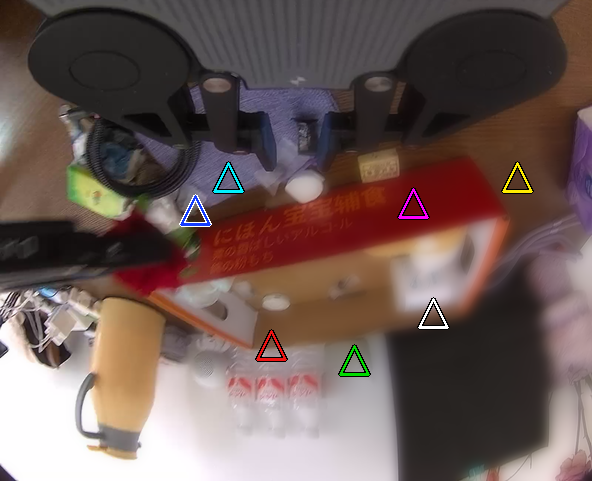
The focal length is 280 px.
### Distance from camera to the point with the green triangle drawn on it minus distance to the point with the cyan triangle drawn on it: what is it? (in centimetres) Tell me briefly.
That's about 21.2cm.

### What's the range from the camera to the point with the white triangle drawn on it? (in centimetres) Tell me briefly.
Roughly 33.6cm from the viewpoint.

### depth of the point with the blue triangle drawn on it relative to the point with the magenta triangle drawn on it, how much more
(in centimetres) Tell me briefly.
The point with the blue triangle drawn on it is farther by 4.7cm.

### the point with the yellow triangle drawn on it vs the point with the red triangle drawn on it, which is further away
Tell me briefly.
Farther: the point with the red triangle drawn on it

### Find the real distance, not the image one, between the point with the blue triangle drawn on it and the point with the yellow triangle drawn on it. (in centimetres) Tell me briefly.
About 31.8cm, straight-line.

